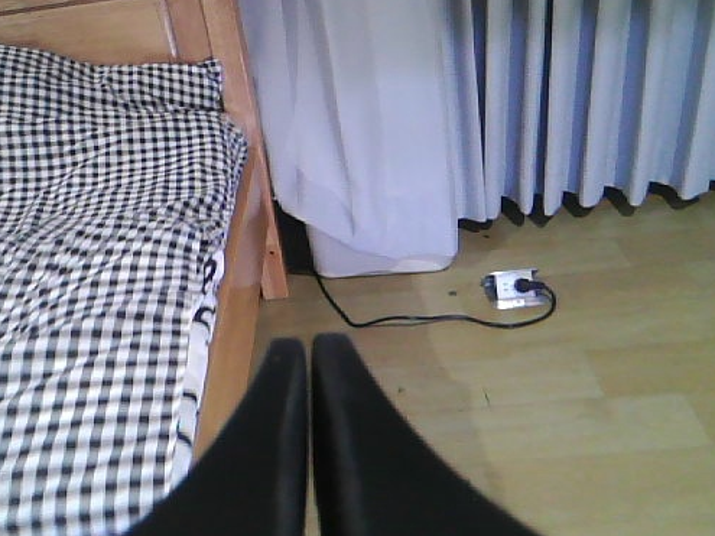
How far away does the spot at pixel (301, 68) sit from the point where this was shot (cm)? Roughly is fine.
149cm
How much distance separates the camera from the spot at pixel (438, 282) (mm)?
1704mm
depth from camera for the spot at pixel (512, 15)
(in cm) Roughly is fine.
160cm
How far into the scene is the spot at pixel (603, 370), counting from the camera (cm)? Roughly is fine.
144cm
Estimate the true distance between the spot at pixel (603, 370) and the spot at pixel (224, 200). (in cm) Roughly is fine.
80cm
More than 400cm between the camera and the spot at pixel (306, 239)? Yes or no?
no
